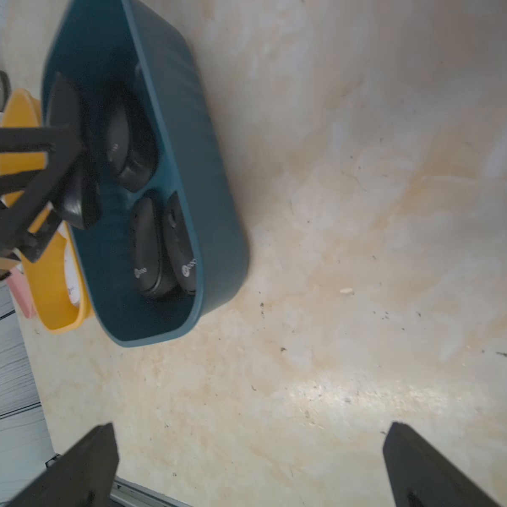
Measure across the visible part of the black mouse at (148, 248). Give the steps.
Physical size ≈ 8.9 cm
Edge pixels: (138, 200), (159, 297)
Size in the image = √((159 − 138)² + (297 − 200)²) = 99 px
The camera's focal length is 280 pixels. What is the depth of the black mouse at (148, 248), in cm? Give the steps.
Depth = focal length × physical size ÷ size in the image = 280 × 8.9 ÷ 99 = 25.2 cm
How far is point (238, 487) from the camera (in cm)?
28.6
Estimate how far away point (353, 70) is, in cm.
16.3
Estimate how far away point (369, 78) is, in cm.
15.9
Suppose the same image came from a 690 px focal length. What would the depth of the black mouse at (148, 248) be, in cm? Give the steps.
Depth = focal length × physical size ÷ size in the image = 690 × 8.9 ÷ 99 = 62.0 cm
